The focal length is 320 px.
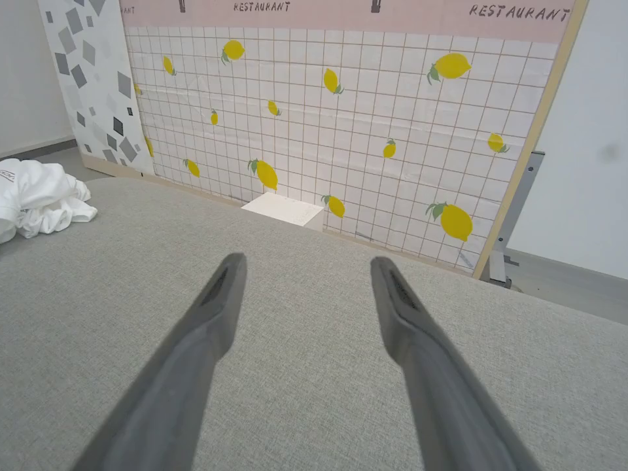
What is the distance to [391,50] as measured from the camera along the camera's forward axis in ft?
2.454

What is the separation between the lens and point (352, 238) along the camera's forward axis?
103.1cm

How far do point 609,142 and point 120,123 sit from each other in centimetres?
160.5

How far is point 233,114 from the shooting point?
102.0 centimetres

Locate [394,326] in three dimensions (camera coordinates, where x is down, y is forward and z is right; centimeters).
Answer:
(2.3, 8.5, 2.1)

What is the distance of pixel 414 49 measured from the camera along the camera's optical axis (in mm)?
728

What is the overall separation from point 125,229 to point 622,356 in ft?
1.882

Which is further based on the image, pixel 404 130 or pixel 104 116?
pixel 104 116

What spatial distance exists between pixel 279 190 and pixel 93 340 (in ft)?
2.775

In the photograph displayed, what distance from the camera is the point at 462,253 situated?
0.895m

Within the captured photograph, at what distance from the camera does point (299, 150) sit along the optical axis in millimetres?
976

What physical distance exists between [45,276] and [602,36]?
44.35 inches

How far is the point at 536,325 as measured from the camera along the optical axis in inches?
13.19

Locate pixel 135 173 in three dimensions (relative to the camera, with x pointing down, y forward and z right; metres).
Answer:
(-0.273, 1.373, -0.788)

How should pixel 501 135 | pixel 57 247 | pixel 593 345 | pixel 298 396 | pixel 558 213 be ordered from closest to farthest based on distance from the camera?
pixel 298 396 < pixel 593 345 < pixel 57 247 < pixel 501 135 < pixel 558 213

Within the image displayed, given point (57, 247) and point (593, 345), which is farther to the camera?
point (57, 247)

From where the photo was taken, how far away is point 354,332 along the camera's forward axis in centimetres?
30.0

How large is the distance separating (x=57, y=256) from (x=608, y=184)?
1.168 m

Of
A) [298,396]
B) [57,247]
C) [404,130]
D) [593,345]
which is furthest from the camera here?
[404,130]

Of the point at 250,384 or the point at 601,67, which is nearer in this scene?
the point at 250,384

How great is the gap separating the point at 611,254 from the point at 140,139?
5.348 ft

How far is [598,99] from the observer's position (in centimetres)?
76.9

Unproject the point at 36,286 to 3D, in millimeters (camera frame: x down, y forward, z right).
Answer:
(55, 319, -293)
